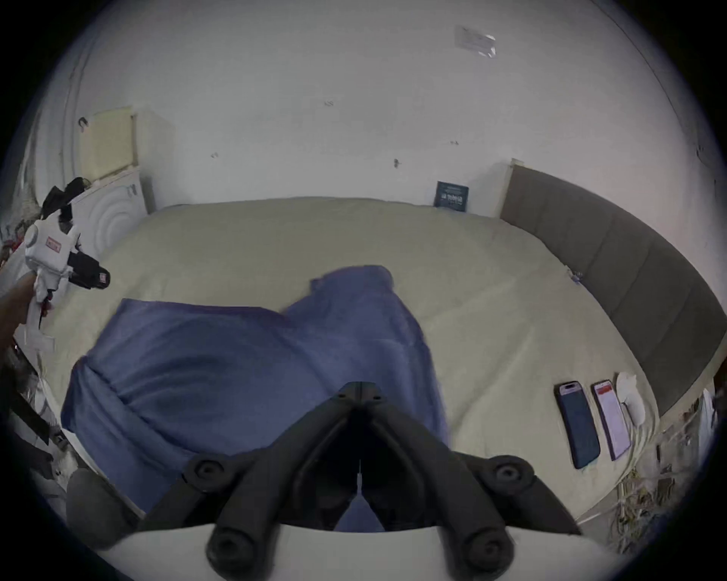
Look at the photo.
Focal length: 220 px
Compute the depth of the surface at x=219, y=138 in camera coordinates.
Approx. 782 mm

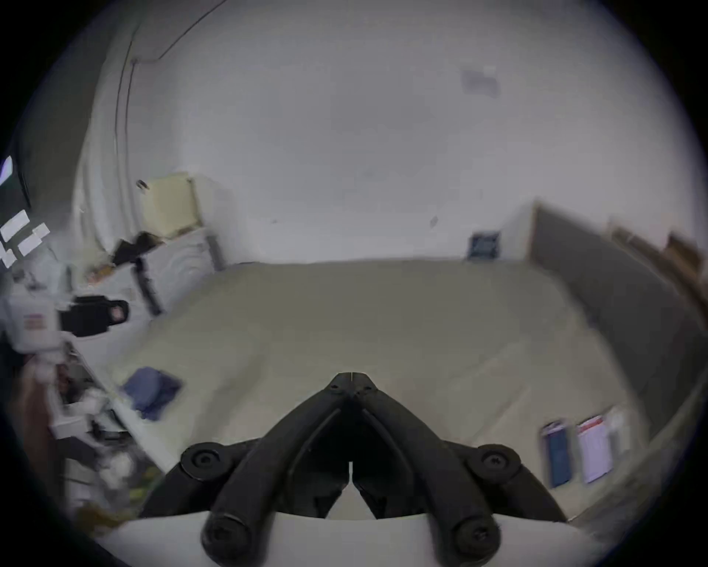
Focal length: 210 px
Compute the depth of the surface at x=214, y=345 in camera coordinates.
Approx. 616 mm

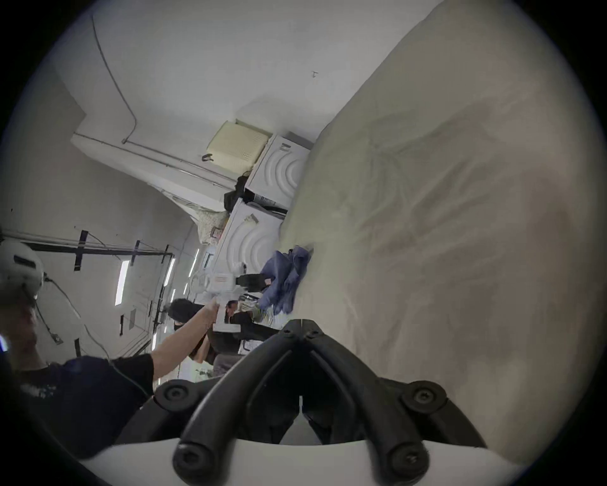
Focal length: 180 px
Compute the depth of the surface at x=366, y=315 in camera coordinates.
Approx. 177 mm

